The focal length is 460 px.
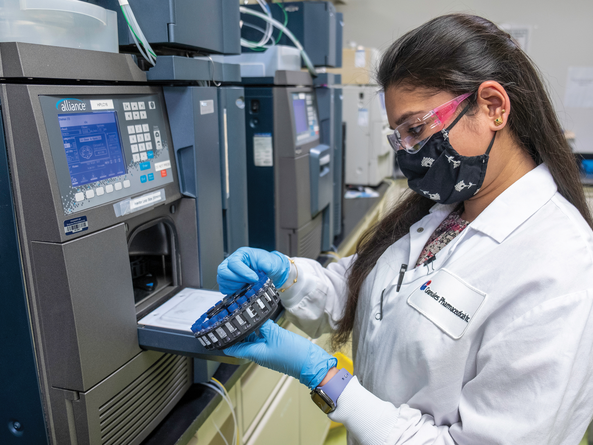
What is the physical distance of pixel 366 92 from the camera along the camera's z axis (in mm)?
2833

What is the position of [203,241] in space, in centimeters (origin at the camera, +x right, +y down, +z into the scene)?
(-21, 4, 102)

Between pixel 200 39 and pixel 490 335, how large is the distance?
82cm

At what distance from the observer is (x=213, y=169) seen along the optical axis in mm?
1055

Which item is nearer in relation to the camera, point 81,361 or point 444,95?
point 81,361

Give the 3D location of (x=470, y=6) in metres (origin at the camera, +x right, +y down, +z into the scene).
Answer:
(1.39, -1.72, 3.62)

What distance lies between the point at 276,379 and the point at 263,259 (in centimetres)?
68

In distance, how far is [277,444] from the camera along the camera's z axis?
4.99 ft

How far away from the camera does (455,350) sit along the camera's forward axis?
805mm

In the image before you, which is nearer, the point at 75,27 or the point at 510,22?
the point at 75,27

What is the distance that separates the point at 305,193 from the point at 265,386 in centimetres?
64

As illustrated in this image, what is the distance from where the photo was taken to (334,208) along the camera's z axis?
2050 mm

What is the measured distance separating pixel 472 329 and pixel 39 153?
738mm

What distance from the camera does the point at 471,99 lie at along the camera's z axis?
0.86 metres

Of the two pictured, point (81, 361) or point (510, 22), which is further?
point (510, 22)

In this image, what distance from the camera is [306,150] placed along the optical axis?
156cm

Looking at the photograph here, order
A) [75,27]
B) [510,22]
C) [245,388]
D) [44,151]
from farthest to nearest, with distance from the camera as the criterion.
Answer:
[510,22]
[245,388]
[75,27]
[44,151]

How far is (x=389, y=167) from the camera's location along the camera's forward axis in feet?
11.2

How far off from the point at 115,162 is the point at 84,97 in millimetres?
114

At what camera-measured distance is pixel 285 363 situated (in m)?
0.89

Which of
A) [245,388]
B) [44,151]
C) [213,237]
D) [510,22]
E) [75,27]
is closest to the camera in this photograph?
[44,151]

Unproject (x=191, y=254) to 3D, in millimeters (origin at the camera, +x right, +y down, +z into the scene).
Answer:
(-233, 71, 1019)

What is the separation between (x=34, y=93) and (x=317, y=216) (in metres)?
1.24
